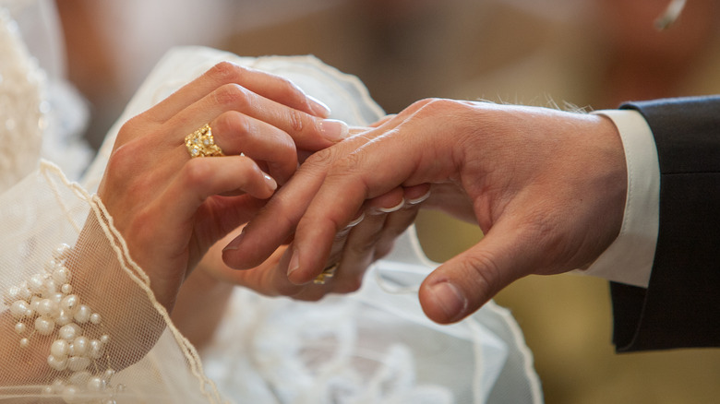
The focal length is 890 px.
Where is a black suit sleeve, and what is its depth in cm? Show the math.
Position in the image: (679, 234)
Endpoints: (666, 347), (694, 98)
Size in pixels = √((694 − 666)² + (347 − 98)²) = 251 px
Real size ≈ 12.5 cm
Depth = focal length × real size ÷ size in pixels = 890 × 12.5 ÷ 251 = 44.3 cm
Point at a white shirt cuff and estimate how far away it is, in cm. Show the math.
Position in the image: (637, 206)
Endpoints: (630, 283), (639, 113)
Size in pixels = √((639 − 630)² + (283 − 113)²) = 170 px
Real size ≈ 8.3 cm
Depth = focal length × real size ÷ size in pixels = 890 × 8.3 ÷ 170 = 43.5 cm
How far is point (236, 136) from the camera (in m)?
0.409
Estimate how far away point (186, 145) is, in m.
0.411
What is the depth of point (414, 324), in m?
0.558
